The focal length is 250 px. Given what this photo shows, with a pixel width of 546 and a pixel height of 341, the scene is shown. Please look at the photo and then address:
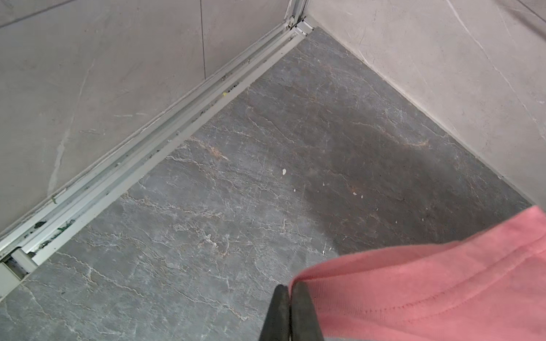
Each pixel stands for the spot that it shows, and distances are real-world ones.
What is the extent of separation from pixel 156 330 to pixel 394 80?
0.62 meters

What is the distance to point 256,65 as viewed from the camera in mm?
490

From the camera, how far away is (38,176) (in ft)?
1.12

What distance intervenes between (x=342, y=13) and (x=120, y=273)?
1.974 feet

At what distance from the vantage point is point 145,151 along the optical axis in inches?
15.72

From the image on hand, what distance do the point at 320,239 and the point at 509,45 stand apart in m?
0.44

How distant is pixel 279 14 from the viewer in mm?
561

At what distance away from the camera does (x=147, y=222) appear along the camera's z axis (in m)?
0.35

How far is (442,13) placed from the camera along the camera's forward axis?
0.41 meters

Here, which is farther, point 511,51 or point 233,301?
point 511,51

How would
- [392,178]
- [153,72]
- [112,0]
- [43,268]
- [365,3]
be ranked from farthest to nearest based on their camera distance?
[365,3], [392,178], [153,72], [43,268], [112,0]

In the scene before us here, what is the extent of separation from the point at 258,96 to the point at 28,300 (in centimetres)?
39.1

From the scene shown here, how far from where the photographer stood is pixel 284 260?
362mm

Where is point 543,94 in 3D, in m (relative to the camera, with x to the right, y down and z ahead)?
(0.479, -0.125, 0.392)

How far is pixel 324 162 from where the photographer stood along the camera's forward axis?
432 mm

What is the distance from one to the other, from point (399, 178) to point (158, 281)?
1.379 feet

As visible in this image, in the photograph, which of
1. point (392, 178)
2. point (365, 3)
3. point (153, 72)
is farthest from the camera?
point (365, 3)

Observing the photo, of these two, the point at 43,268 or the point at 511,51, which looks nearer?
the point at 43,268

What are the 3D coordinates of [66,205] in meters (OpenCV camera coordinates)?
(-0.284, 0.045, 0.368)

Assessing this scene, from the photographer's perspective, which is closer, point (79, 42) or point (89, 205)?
point (79, 42)

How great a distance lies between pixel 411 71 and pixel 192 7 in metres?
0.45

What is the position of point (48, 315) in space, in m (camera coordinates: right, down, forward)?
(-0.247, 0.150, 0.299)

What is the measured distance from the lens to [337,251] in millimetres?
381
